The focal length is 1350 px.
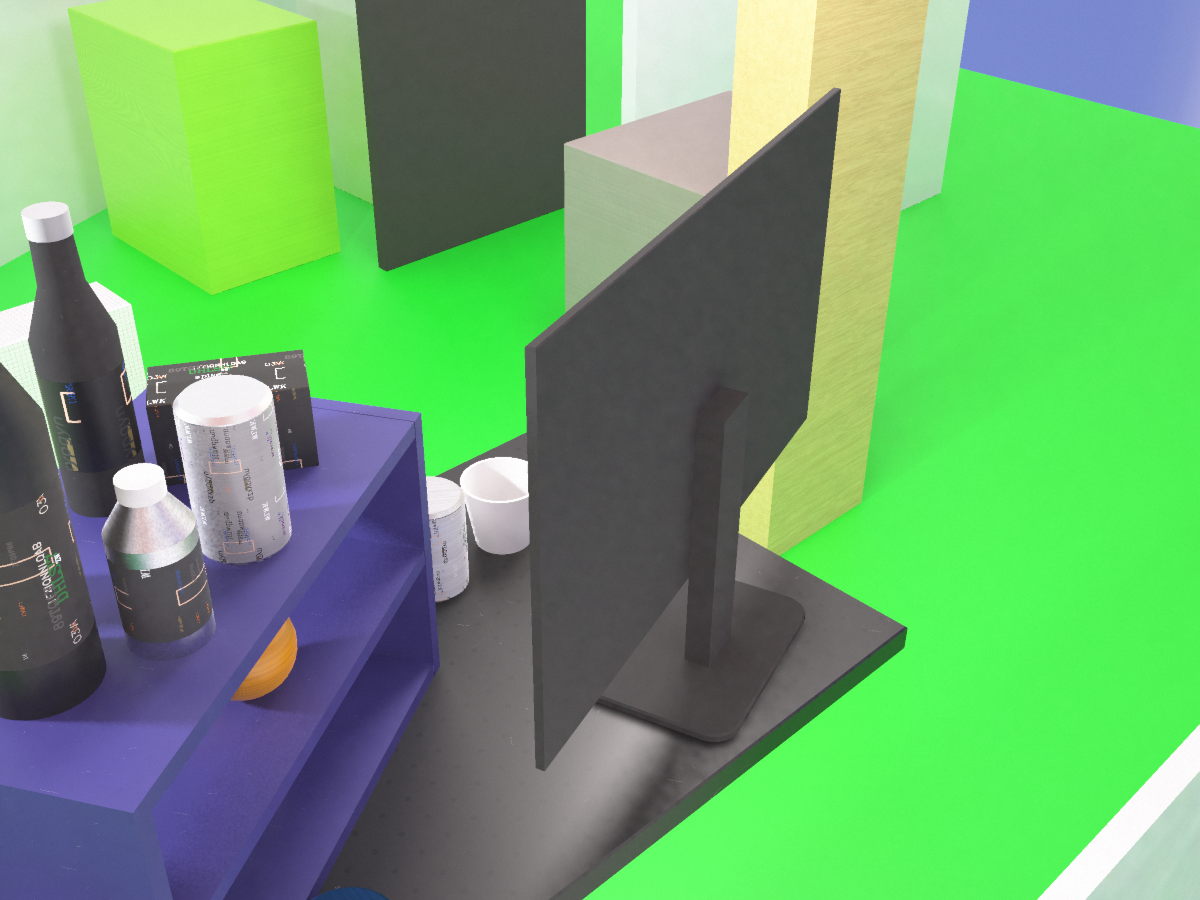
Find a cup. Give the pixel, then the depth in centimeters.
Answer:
(498, 517), 139.6 centimeters

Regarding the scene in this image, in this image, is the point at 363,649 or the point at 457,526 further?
the point at 457,526

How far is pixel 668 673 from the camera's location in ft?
4.139

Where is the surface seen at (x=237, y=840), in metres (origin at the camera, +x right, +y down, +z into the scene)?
(-0.246, 0.265, 0.914)

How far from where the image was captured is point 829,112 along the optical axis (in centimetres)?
126.1

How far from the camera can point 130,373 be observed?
8.683ft

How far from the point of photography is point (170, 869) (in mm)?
893

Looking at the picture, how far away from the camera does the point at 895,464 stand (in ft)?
10.007

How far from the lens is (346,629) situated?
3.610ft

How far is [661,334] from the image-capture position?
1017mm

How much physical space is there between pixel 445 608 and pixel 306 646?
285 millimetres

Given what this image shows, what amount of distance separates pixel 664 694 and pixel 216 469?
0.505 metres

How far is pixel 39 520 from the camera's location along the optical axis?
765 millimetres

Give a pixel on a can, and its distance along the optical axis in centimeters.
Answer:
(233, 468), 90.7 centimeters

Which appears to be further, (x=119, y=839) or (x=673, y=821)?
(x=673, y=821)

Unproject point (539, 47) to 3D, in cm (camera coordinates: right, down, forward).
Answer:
(-17.8, -118.4, 396.7)

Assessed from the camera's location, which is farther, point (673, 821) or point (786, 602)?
point (786, 602)

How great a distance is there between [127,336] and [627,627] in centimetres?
180.2

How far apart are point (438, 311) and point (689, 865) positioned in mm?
1984
